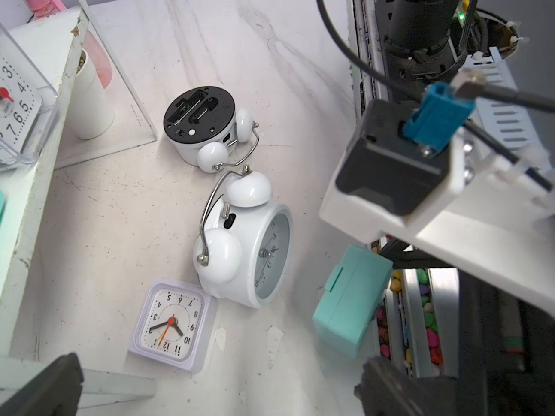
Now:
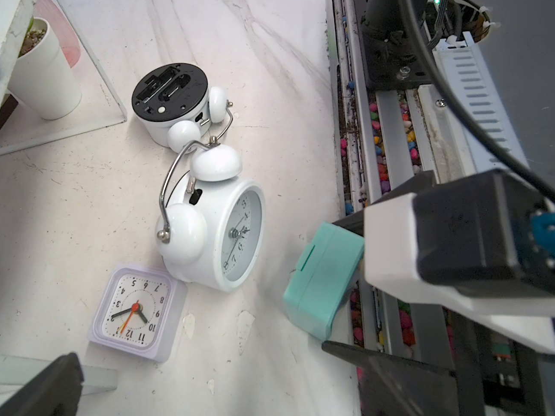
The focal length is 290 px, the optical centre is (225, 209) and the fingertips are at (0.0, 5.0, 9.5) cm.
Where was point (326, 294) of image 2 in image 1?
[354, 312]
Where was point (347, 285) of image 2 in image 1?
[374, 304]
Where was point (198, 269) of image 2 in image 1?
[232, 288]
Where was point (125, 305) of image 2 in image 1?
[162, 318]
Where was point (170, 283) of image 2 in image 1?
[203, 298]
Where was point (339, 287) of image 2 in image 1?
[367, 306]
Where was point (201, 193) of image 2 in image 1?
[234, 217]
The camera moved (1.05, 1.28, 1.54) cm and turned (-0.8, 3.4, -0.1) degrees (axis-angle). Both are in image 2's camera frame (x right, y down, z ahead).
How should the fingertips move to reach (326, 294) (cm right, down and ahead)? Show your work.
Match in image 1: (354, 312)
Lens distortion: small, but non-square pixels can throw off triangulation
Depth by eye ~ 17.7 cm
Right of the camera ~ 6.2 cm
Down from the camera ~ 4.9 cm
Offset = (right, down, depth) - fingertips = (6.2, 4.9, 17.7) - (0.0, 5.0, 9.5) = (6.2, -0.1, 8.2) cm
Between the fingers? no
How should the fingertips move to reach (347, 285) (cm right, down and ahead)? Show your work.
Match in image 1: (374, 304)
Lens distortion: small, but non-square pixels can throw off triangulation
Depth by eye ~ 17.8 cm
Right of the camera ~ 7.5 cm
Down from the camera ~ 4.4 cm
Offset = (right, down, depth) - fingertips = (7.5, 4.4, 17.8) - (0.0, 5.0, 9.5) = (7.5, -0.6, 8.3) cm
Between the fingers? no
